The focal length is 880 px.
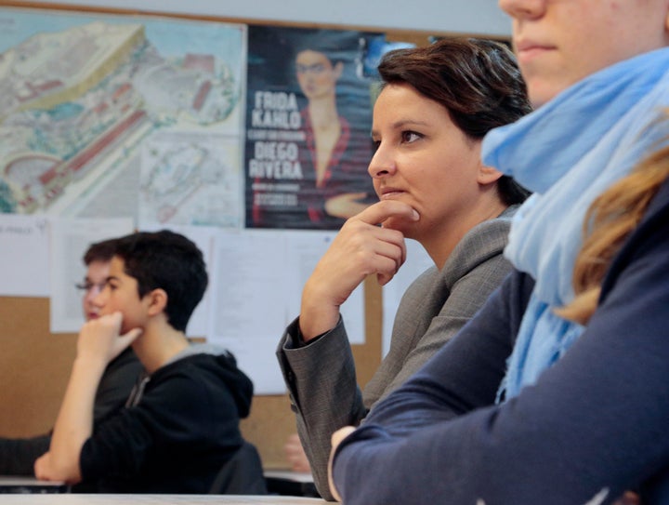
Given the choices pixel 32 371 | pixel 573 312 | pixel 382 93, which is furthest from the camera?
pixel 32 371

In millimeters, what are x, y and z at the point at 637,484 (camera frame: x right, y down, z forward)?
(183, 139, 532)

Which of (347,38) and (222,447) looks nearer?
(222,447)

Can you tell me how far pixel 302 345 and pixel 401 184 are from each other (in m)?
0.31

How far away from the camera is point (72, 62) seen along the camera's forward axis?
2.98 meters

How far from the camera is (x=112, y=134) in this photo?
9.81ft

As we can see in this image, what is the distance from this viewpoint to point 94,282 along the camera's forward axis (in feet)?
9.55

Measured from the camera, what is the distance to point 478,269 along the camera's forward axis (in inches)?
46.2

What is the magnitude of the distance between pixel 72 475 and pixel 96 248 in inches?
32.0

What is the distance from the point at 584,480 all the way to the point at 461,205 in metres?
0.90

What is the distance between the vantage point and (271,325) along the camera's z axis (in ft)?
9.88

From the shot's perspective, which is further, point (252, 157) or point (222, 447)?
point (252, 157)

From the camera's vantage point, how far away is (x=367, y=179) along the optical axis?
3139mm

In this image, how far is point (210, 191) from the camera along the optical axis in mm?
3031

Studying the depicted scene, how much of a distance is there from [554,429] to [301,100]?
8.81ft

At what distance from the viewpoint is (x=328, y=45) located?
10.2ft

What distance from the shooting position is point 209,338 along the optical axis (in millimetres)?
2973

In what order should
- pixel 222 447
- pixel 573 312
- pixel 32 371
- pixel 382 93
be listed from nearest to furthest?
pixel 573 312 < pixel 382 93 < pixel 222 447 < pixel 32 371

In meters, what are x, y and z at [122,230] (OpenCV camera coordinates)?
(-0.71, -0.07, 2.97)

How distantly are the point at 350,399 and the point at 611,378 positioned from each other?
774mm

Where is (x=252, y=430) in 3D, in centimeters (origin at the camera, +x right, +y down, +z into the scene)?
(-28, 60, 298)

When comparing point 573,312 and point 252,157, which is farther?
point 252,157

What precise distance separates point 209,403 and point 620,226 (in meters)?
1.97
